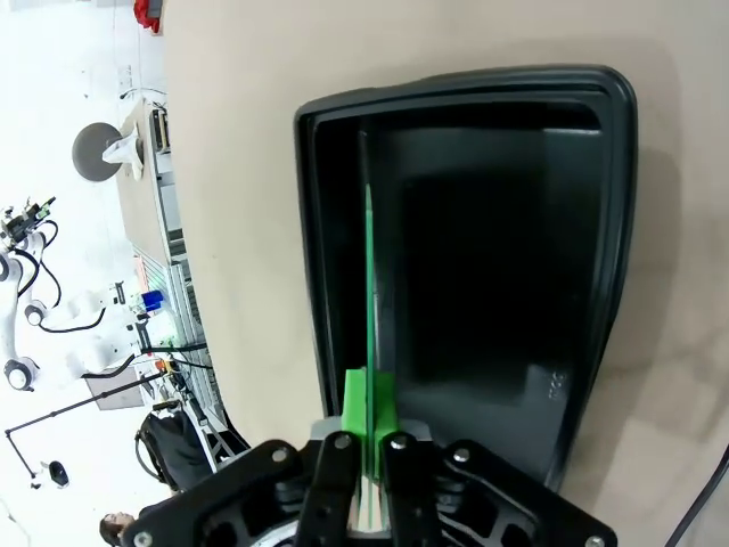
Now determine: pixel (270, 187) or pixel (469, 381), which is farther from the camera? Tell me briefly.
Pixel (270, 187) is more distant.

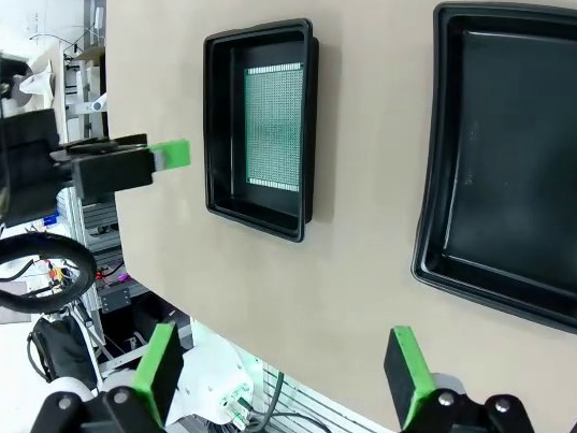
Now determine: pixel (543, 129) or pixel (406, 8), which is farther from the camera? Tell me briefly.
Pixel (406, 8) is more distant.

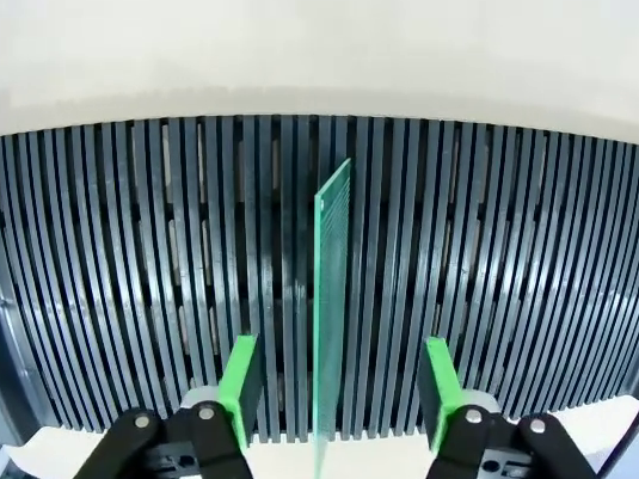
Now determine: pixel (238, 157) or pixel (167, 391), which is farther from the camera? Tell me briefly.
Pixel (167, 391) is more distant.

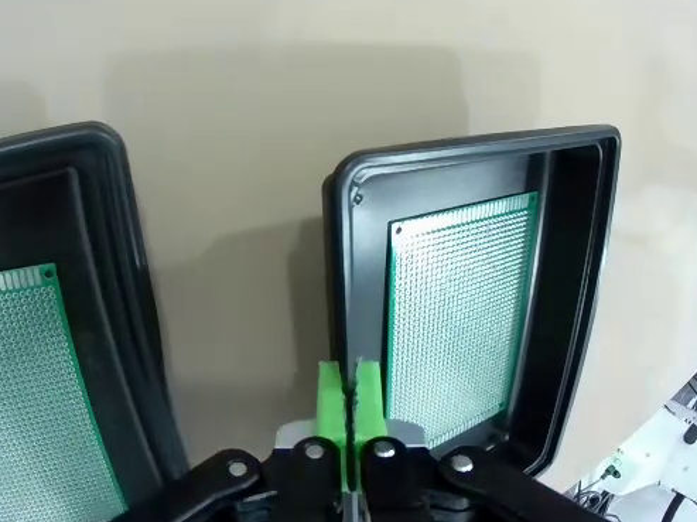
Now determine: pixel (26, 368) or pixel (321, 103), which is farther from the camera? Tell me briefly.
Pixel (321, 103) is more distant.

